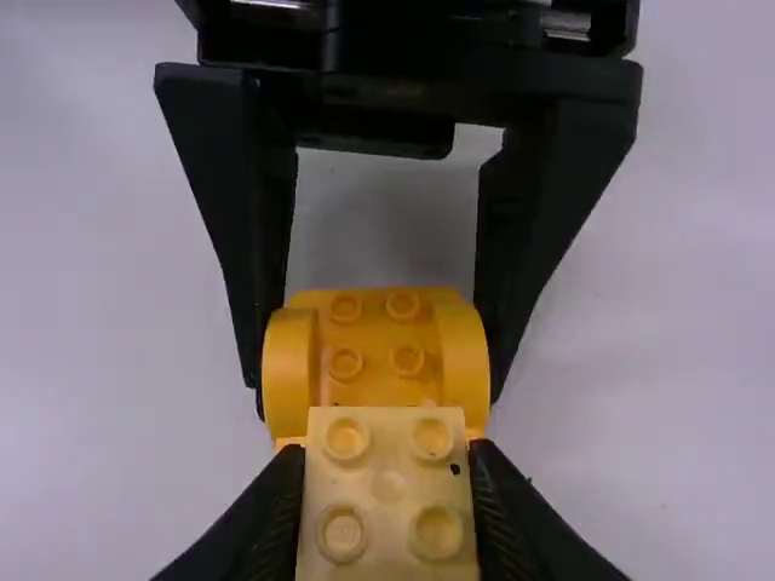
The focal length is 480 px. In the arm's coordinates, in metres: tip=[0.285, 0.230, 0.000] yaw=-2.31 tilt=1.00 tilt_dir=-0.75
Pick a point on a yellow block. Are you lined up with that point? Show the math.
Yellow block: pixel (385, 508)
Where the gripper would land if lowered straight down: (392, 470)
Gap right in the picture ≈ -0.002 m
Gap up in the picture ≈ -0.008 m
Picture right, in the arm's axes = (cos(yaw), sin(yaw)) = (cos(-2.31), sin(-2.31)) = (-0.674, -0.739)
Picture up, in the arm's axes = (-sin(yaw), cos(yaw)) = (0.739, -0.674)
Move = gap right * picture right + gap up * picture up = -0.002 * (-0.674, -0.739) + (-0.008) * (0.739, -0.674) = (-0.005, 0.007) m
New position = tip + move = (0.285, 0.230) + (-0.005, 0.007) = (0.280, 0.237) m
Distance to move = sqrt((-0.005)^2 + 0.007^2) = 0.009 m
Lined up (within 0.02 m)? 0.009 < 0.02, so yes
